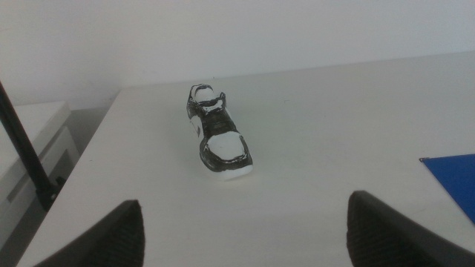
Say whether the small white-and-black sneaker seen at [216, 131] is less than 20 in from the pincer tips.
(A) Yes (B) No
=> A
